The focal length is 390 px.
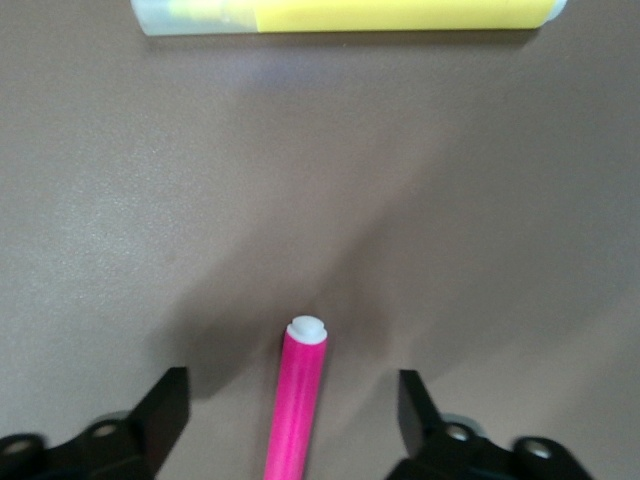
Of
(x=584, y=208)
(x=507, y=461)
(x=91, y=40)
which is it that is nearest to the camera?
(x=507, y=461)

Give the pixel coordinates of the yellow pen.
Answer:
(379, 14)

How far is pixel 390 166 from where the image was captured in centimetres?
13.9

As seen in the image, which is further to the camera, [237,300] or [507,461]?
[237,300]

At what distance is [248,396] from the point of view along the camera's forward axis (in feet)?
0.512

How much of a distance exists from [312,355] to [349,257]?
0.129 ft

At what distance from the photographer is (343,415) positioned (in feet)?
0.528

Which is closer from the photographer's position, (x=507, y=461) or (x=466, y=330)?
(x=507, y=461)

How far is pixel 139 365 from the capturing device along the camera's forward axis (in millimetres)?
150

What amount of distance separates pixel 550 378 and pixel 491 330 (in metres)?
0.037

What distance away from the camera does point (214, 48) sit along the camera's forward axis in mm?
126

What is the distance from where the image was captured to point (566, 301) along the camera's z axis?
156mm

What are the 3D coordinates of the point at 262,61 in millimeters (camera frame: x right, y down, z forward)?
(-20, -60, 128)

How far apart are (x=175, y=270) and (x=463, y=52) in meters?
0.128

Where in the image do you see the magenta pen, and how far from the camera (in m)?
(299, 410), 0.149 m

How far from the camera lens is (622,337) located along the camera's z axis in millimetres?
161

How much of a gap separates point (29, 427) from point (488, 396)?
188 mm

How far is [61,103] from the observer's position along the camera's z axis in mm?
127

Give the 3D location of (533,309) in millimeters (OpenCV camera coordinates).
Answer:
(85, 27, 155)
